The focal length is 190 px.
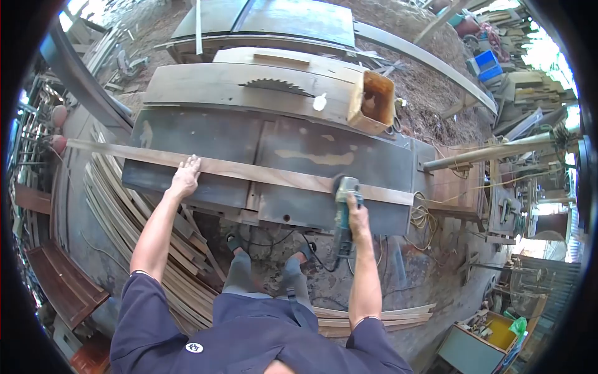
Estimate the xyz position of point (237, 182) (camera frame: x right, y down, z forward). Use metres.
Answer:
(-0.204, -0.010, 0.607)

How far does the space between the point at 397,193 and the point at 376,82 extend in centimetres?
42.8

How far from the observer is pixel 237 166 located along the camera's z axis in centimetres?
60.3

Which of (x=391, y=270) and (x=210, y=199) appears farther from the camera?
(x=391, y=270)

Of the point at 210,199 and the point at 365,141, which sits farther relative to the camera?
the point at 365,141

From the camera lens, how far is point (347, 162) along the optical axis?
669 mm

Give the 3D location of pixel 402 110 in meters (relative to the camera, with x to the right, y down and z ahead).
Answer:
(1.097, -0.805, 1.734)

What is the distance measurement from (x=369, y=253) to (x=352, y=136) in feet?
1.391

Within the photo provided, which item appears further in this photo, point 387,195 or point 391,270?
point 391,270

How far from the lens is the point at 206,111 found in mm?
591

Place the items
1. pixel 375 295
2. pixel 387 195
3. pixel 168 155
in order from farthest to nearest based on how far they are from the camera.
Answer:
pixel 387 195 → pixel 168 155 → pixel 375 295

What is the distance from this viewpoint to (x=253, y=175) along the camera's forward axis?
0.612 meters

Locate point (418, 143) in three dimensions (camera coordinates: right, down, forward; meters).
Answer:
(1.207, -0.428, 1.638)

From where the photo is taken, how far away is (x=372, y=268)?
17.40 inches

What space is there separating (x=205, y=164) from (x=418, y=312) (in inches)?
94.50

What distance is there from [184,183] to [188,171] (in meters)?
0.054

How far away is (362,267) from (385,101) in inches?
21.92

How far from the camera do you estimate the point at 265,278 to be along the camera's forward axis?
1329 mm

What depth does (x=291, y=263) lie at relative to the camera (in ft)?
3.865

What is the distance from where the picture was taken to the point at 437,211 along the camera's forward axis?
1545 mm

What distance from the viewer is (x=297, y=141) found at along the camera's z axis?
0.650 m

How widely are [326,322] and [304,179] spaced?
4.621 ft

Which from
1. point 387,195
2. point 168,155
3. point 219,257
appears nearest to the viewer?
point 168,155
